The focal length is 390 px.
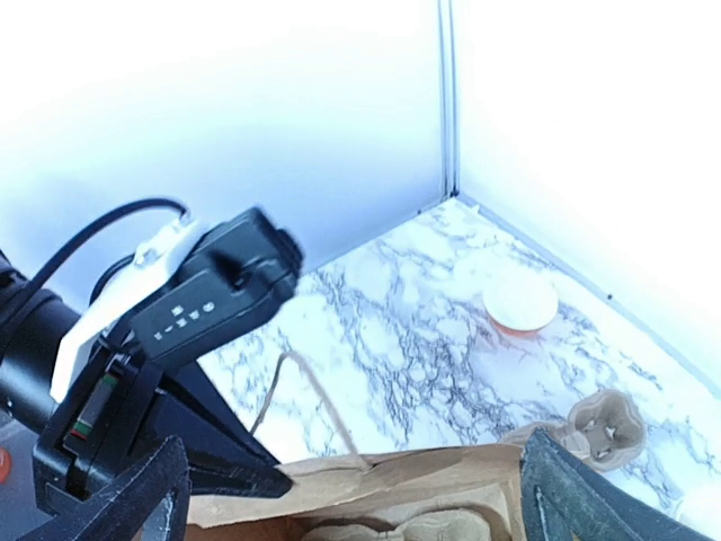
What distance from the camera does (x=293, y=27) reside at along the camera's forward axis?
51.4 centimetres

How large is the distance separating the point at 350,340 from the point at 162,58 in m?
0.51

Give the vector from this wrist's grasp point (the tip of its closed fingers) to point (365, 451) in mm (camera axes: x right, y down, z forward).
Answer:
(18, 191, 381)

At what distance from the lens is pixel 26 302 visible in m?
0.12

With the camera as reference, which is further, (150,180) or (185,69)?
(150,180)

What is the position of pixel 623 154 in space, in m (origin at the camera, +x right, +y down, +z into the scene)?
(0.406, -0.167, 0.465)

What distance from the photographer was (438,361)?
0.56m

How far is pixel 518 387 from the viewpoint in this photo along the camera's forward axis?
50.4 cm

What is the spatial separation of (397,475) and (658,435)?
501 mm

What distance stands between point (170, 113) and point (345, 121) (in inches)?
11.86

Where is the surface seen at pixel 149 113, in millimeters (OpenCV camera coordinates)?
(-287, -219, 473)

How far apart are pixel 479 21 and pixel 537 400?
63.1 cm

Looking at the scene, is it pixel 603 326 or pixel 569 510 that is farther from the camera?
pixel 603 326

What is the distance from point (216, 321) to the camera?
0.311 feet

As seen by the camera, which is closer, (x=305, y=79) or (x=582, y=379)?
(x=582, y=379)

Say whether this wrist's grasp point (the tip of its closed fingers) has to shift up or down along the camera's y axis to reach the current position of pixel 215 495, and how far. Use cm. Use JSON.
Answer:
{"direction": "down", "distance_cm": 5.3}

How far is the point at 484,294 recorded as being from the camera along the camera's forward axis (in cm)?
56.6

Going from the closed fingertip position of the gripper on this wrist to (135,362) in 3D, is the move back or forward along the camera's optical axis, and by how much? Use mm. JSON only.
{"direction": "forward", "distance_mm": 34}

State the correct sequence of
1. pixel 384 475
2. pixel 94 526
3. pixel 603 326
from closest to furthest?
pixel 94 526 < pixel 384 475 < pixel 603 326

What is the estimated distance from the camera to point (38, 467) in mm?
84

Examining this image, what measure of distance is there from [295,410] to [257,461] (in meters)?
0.41

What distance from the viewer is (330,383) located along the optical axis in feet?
1.83

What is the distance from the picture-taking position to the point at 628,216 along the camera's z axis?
50.5cm

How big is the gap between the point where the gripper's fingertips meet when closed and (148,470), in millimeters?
53

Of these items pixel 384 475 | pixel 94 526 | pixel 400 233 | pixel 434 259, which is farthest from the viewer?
pixel 400 233

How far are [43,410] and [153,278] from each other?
8.4cm

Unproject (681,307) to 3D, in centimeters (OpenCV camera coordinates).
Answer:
(52.8, 6.4, 46.4)
